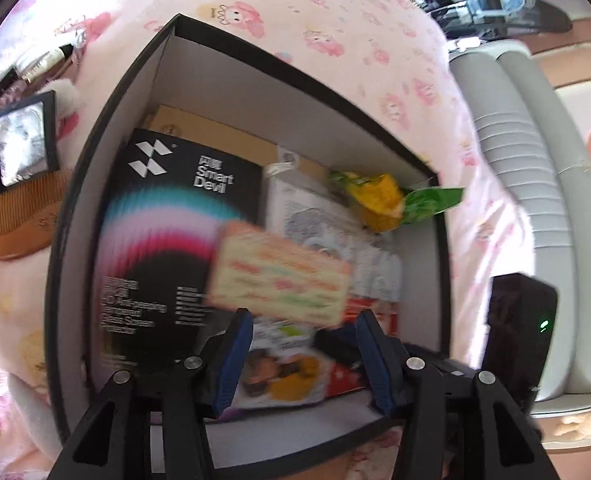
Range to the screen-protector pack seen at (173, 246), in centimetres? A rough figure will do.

I'd estimate 13 centimetres.

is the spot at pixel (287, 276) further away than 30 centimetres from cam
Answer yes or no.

no

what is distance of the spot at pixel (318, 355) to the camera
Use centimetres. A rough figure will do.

That's 18 centimetres.

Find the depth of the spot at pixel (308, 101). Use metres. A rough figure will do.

Estimated at 0.17 metres.

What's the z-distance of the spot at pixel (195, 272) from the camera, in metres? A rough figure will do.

It's 0.14 metres away.

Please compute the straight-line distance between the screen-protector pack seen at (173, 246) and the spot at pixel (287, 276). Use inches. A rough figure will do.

roughly 3 inches

